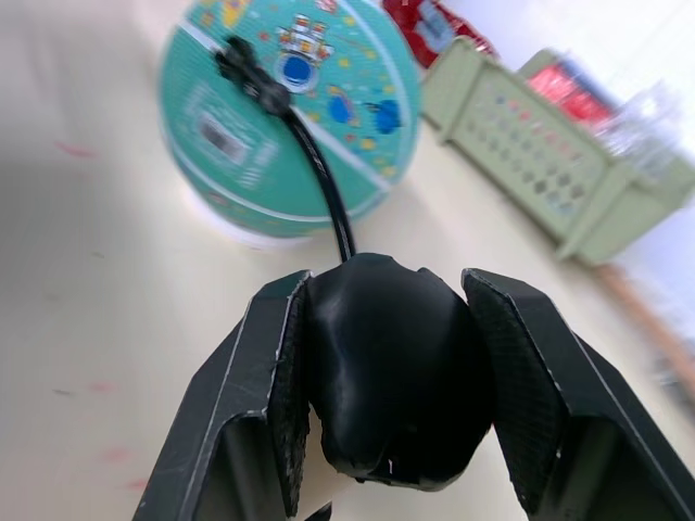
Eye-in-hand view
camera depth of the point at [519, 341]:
6.7 centimeters
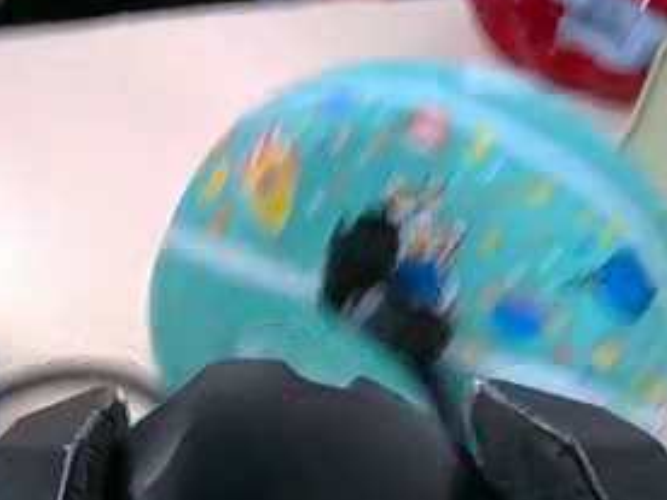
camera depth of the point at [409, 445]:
8.5 centimeters
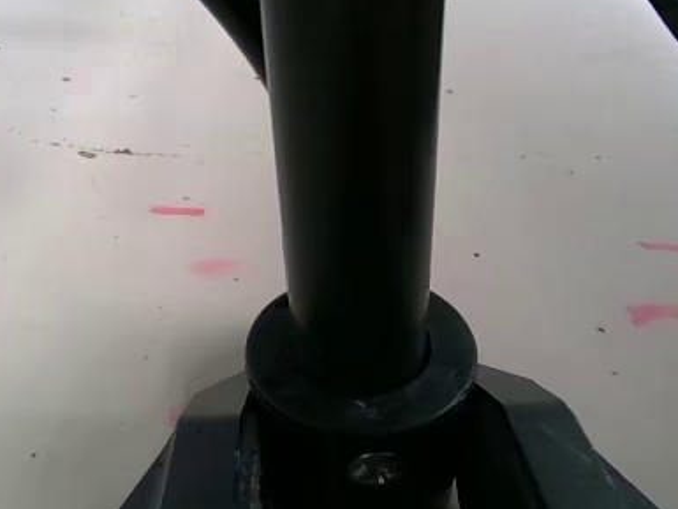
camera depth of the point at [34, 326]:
11.2 centimeters
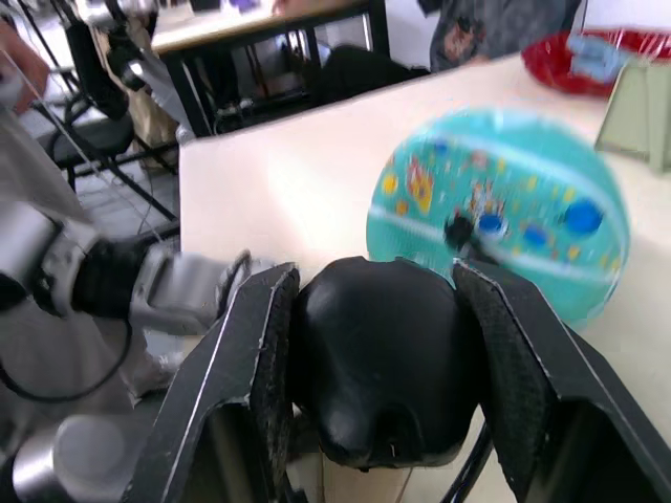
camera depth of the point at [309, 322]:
7.9 centimeters
